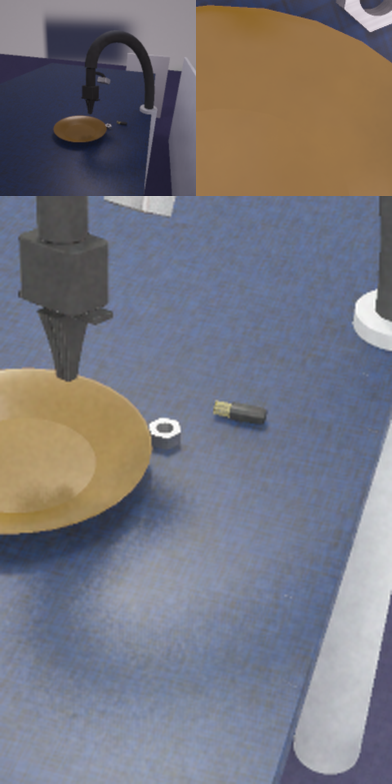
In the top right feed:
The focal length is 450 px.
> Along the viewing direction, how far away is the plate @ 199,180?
20.9 cm.
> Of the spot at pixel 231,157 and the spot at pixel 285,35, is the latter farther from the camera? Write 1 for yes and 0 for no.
0
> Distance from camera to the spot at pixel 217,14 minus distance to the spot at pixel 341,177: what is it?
-5.9 cm.
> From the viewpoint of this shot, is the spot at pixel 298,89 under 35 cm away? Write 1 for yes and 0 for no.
1
